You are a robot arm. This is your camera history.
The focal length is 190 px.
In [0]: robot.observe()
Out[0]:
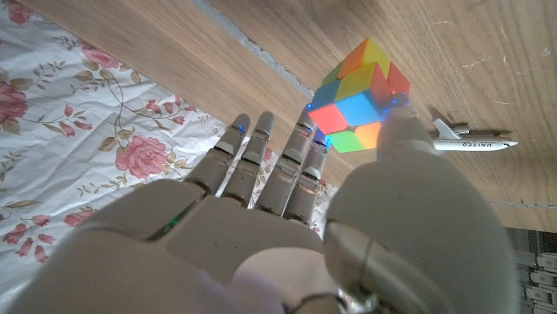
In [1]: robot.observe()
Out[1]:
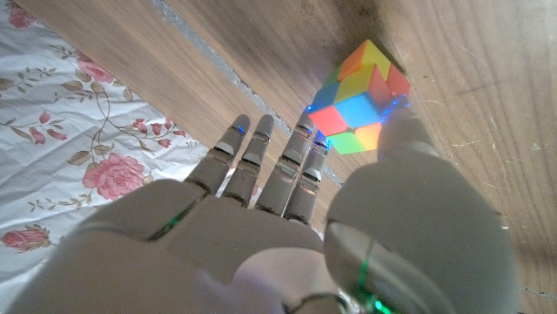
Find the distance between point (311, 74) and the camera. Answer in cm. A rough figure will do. 19 cm.
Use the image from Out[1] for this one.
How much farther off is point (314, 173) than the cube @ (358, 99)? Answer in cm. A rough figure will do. 2 cm.
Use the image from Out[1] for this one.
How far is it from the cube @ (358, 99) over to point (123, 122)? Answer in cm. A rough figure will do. 45 cm.
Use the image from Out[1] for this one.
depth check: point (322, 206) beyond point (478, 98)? Yes.
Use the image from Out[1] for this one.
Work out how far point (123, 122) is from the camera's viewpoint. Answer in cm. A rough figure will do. 38 cm.
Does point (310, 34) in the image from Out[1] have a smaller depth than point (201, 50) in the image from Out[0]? Yes.
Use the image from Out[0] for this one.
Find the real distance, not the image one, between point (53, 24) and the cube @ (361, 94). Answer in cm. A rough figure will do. 52 cm.
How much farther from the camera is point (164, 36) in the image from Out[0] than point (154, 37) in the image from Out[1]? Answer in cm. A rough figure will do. 4 cm.
